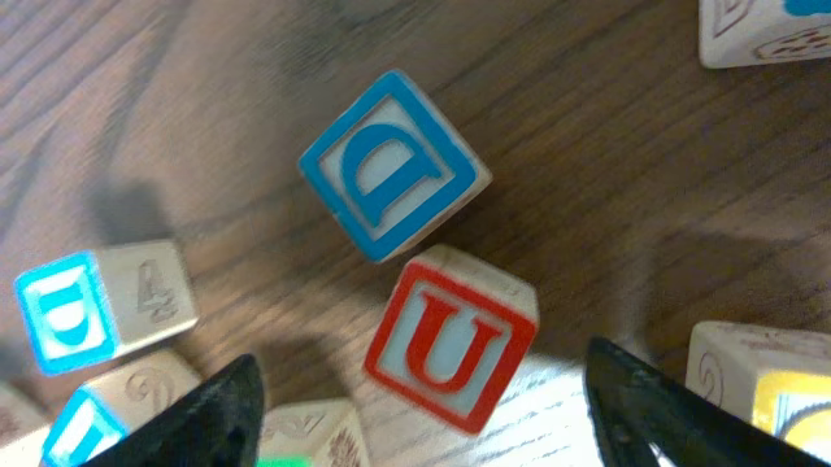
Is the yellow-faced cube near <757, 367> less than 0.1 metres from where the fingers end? Yep.
